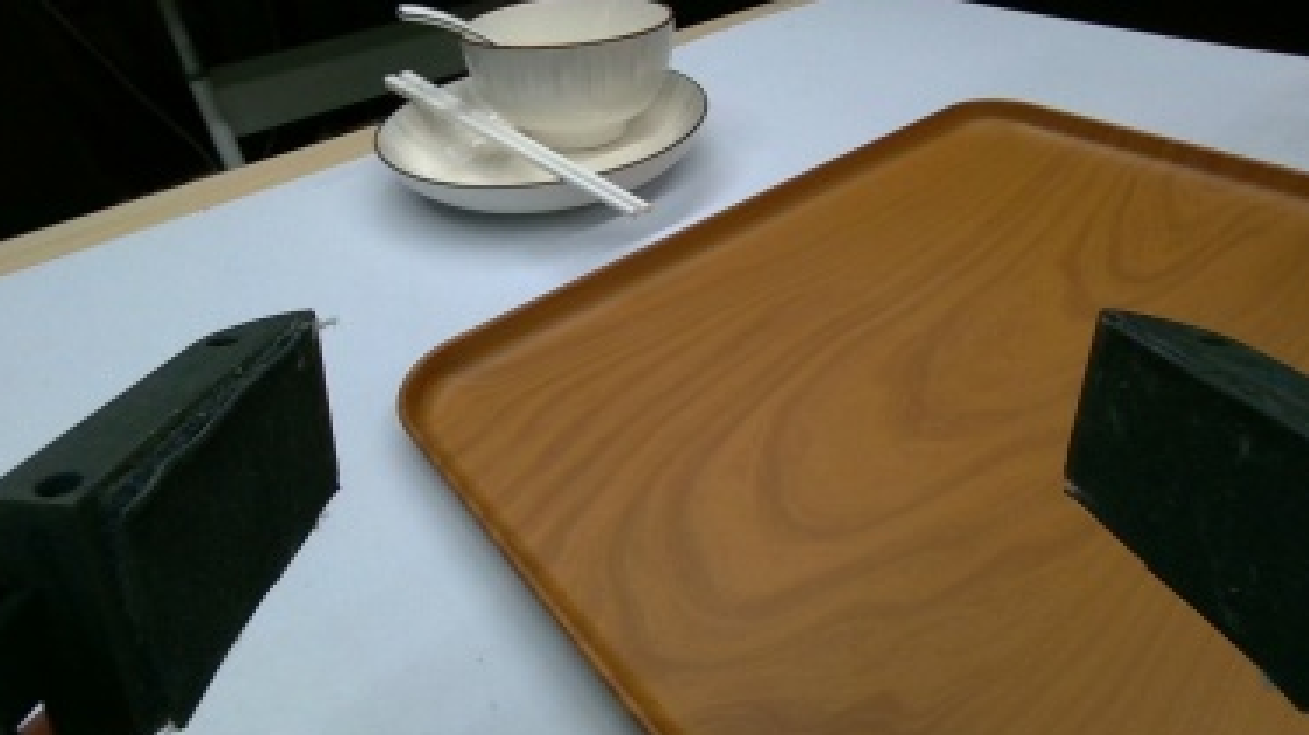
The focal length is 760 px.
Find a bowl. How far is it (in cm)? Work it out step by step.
Pixel: (568, 71)
Opposite edges: (470, 71), (666, 71)
Size in the image = 666 - 470 = 196 px
Real size ≈ 10.2 cm
Distance from the camera = focal length · real size / size in the image = 760 · 10.2 / 196 = 39.6 cm
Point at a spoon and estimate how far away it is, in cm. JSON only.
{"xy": [418, 12], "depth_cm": 38.7}
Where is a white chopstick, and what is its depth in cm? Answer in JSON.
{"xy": [407, 82], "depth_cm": 45.4}
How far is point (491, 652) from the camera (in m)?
0.196
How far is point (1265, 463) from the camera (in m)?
0.066
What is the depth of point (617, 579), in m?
0.209
